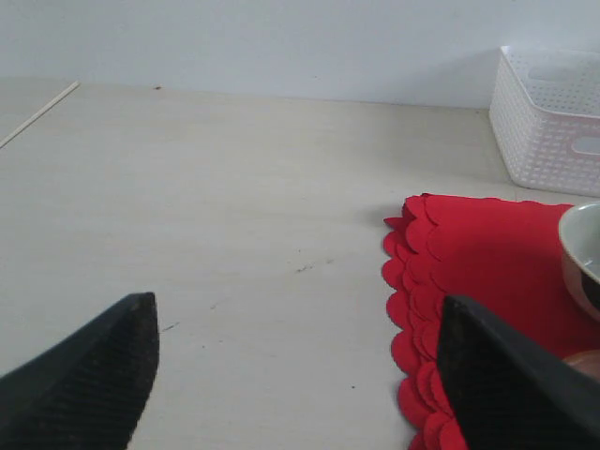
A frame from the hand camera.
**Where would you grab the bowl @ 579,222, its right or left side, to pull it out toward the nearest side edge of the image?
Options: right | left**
right

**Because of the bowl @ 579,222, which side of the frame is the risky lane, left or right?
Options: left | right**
right

